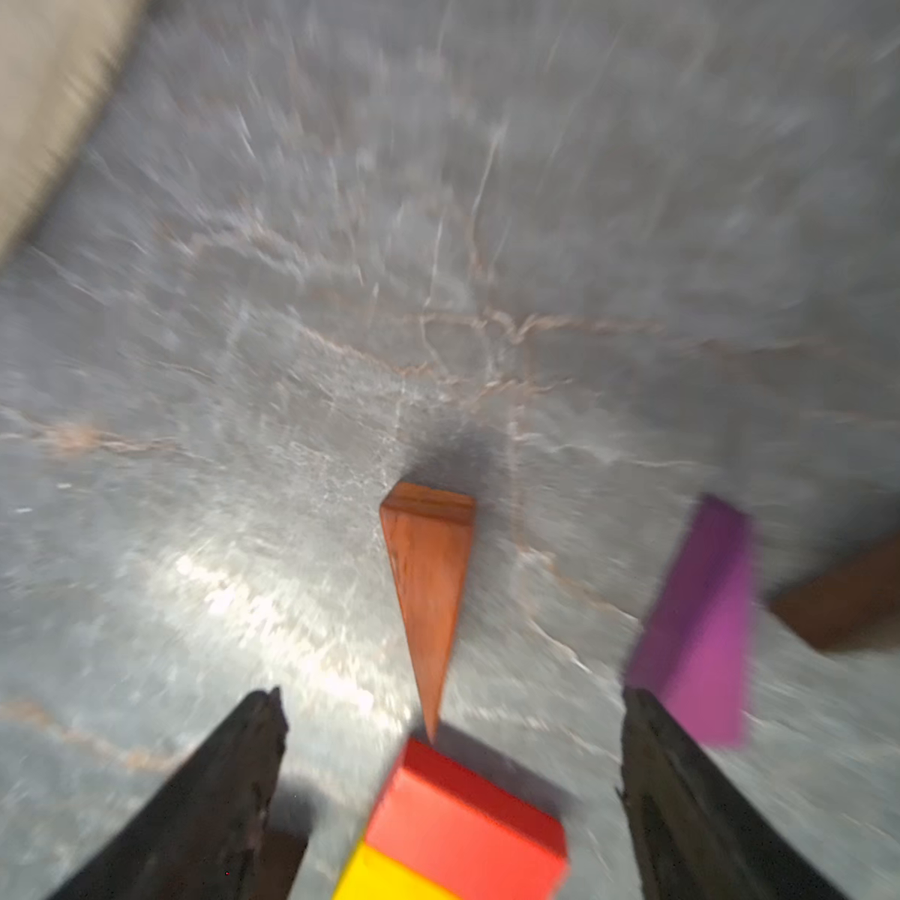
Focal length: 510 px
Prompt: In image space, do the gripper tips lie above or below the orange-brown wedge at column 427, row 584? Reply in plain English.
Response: The gripper tips appear below the orange-brown wedge at column 427, row 584 in the photo.

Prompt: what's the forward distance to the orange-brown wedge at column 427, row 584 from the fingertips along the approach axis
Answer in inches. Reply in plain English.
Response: The forward distance from the fingertips along the gripper's axis to the orange-brown wedge at column 427, row 584 is 1.6in.

